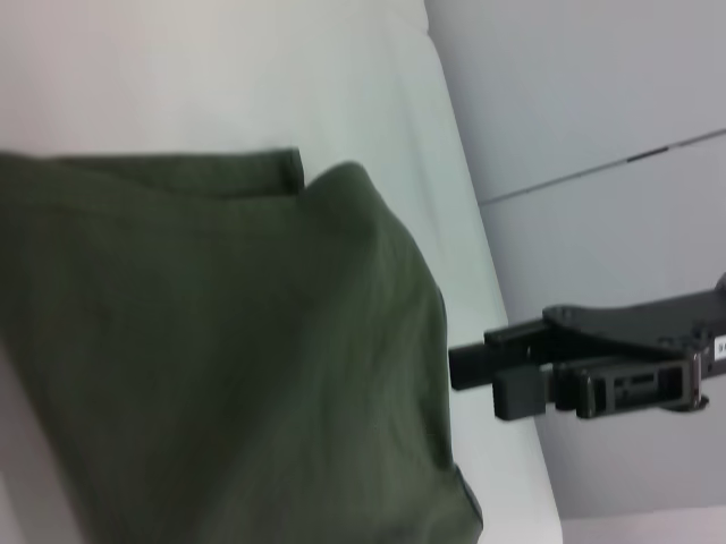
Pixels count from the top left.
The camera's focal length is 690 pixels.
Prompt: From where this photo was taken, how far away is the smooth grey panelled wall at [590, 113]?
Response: 29 inches

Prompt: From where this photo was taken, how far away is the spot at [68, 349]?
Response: 9 inches

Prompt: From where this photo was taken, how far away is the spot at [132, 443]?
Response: 9 inches

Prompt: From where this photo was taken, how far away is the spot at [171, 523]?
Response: 9 inches

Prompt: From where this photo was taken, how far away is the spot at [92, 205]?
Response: 10 inches

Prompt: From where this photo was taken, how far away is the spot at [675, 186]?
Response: 28 inches

